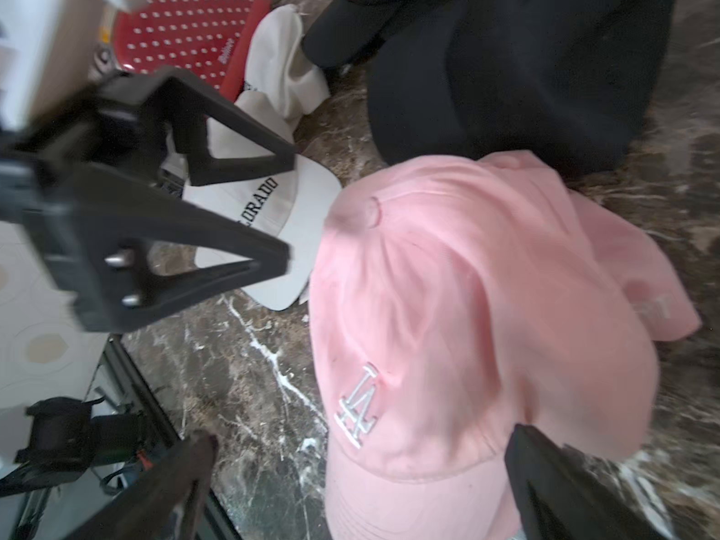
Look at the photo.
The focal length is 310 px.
Tell me the gap between the fingertips and the pink cap located at column 481, row 283.
1. 12 cm
2. 7 cm
3. 4 cm
2
